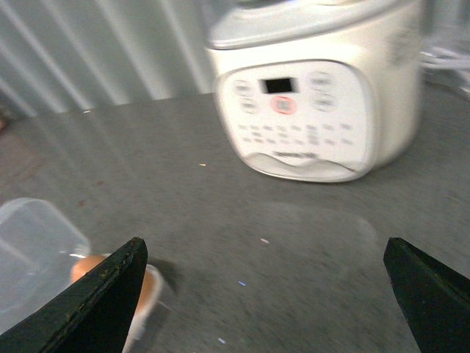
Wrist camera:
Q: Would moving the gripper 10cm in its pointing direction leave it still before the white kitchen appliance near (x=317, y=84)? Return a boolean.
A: true
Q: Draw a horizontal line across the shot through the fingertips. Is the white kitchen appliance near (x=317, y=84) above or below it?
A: above
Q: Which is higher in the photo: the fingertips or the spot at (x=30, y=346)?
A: the fingertips
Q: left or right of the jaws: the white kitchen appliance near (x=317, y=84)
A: right
